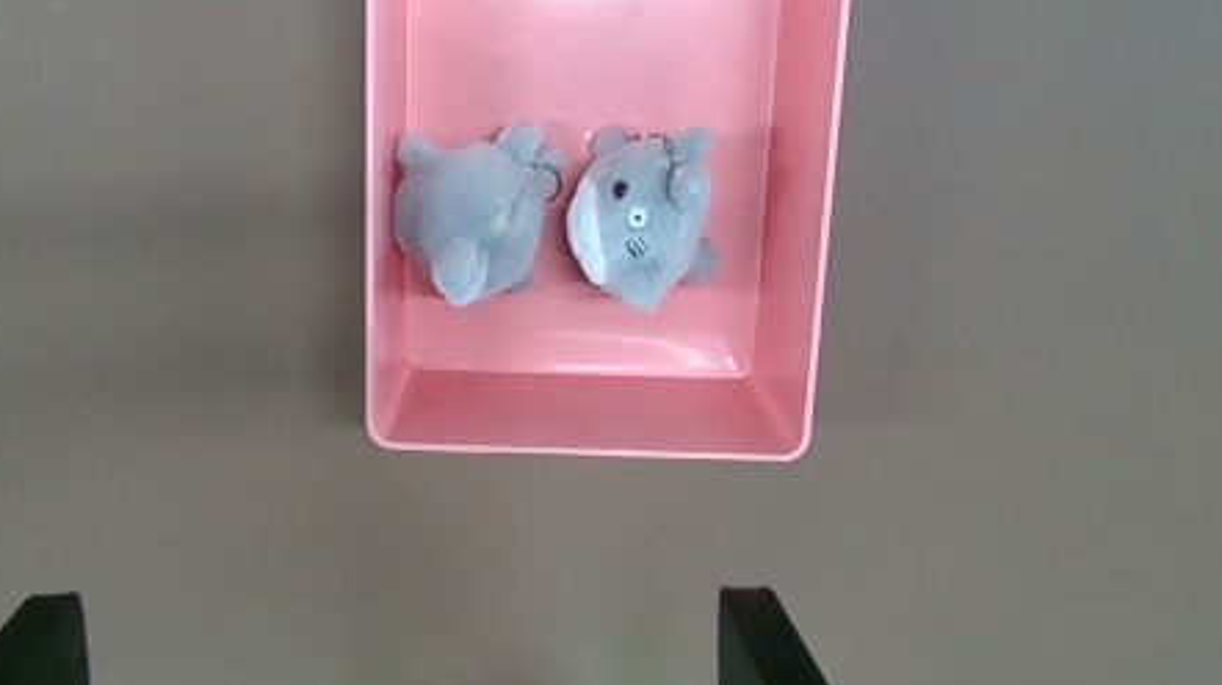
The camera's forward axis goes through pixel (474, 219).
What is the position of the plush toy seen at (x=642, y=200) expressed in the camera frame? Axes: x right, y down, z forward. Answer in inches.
(3.6, -0.4, 22.7)
